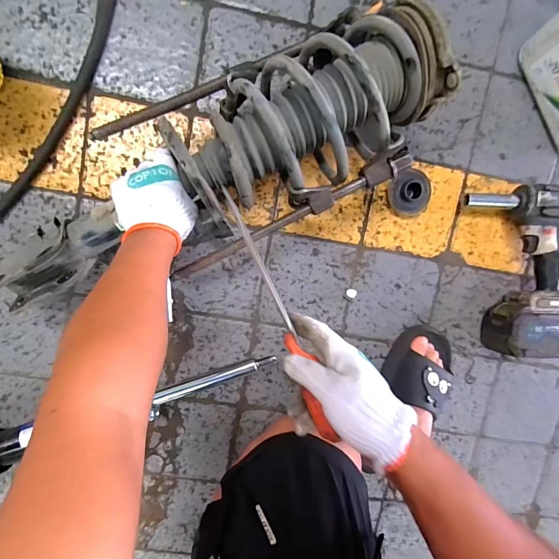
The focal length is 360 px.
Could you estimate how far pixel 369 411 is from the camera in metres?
0.309

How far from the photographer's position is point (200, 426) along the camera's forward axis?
620 mm

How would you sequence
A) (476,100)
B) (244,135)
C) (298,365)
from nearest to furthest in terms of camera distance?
1. (298,365)
2. (244,135)
3. (476,100)

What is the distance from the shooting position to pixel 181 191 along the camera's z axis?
465 millimetres

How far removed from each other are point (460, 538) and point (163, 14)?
731mm

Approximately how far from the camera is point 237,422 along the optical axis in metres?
0.628

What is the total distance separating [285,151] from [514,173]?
1.533 ft

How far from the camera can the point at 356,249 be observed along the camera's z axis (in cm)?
64.0

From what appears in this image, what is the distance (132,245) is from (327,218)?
34.6 centimetres

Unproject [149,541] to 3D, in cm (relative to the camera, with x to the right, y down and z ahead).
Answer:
(-24.4, 49.2, 62.1)

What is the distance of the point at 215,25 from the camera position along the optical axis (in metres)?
0.582

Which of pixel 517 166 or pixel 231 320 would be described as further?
pixel 517 166

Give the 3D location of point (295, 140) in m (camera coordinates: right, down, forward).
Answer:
(0.018, -0.176, 0.492)

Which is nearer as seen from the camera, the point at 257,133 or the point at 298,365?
the point at 298,365

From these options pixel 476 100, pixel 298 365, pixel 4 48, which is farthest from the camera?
pixel 476 100

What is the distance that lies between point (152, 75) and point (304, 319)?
449 millimetres

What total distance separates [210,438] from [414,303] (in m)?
0.436

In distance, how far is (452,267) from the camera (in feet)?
2.182

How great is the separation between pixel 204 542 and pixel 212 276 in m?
0.373

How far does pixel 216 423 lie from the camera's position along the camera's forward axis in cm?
62.6

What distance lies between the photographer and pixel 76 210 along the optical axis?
1.847ft

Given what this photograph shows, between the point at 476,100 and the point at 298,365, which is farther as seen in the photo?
the point at 476,100

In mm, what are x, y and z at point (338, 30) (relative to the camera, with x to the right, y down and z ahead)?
(76, -334, 538)
